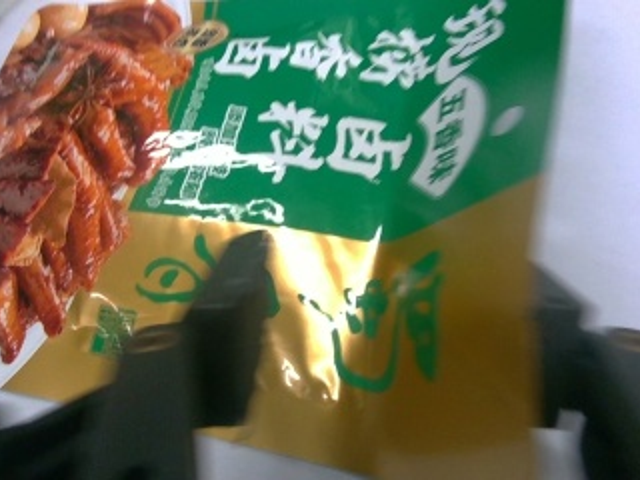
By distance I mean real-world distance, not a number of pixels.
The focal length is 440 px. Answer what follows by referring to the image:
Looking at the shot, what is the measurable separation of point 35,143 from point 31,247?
0.141 feet

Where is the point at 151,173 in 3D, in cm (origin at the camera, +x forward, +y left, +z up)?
(14.2, 5.5, 2.2)

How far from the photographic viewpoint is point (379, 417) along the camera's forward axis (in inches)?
4.08

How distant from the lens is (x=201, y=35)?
169mm

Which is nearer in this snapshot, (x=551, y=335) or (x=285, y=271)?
(x=551, y=335)

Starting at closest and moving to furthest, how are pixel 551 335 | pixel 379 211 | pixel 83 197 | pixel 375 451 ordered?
1. pixel 551 335
2. pixel 375 451
3. pixel 379 211
4. pixel 83 197

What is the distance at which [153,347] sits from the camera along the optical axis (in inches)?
2.72

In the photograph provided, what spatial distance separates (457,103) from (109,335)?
0.402 feet

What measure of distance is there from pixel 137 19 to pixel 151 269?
0.115 m

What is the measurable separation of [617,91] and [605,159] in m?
0.026

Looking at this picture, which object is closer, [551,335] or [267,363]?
[551,335]

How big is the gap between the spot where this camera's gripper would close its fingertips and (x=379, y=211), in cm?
2.1

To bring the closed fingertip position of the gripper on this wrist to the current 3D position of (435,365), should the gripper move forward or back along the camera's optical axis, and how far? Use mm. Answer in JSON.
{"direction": "back", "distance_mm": 28}

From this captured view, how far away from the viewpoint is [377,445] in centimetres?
10.2

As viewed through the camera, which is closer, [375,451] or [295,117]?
[375,451]

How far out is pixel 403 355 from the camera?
10.6 cm

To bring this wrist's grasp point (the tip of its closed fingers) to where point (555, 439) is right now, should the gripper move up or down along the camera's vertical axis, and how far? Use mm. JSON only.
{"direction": "down", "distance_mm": 30}

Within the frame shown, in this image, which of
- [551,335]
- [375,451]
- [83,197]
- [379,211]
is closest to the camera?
[551,335]

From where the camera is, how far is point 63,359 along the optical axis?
0.418ft

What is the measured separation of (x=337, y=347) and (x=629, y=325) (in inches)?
2.88

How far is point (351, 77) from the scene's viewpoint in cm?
14.5

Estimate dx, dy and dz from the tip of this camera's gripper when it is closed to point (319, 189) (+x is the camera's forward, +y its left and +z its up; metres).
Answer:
(0.017, 0.011, 0.024)

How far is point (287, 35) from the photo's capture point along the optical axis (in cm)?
16.0

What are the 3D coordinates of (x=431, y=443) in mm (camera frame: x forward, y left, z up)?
(81, -21, -38)

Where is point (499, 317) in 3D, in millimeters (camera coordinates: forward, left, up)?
(76, -32, -14)

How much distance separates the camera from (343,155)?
13.2 centimetres

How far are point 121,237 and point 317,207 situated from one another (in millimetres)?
62
